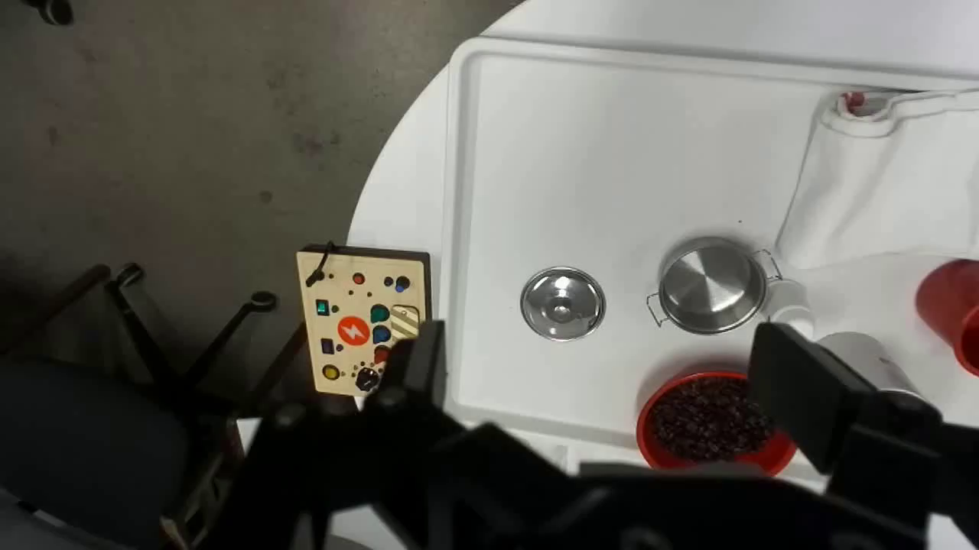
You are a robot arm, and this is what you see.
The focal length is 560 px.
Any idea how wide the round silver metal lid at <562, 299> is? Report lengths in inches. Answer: 3.7 inches
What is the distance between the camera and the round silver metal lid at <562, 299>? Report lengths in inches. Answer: 24.7 inches
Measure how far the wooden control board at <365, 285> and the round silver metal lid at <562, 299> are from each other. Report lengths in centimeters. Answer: 22.6 centimeters
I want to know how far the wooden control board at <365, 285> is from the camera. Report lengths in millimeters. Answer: 645 millimeters
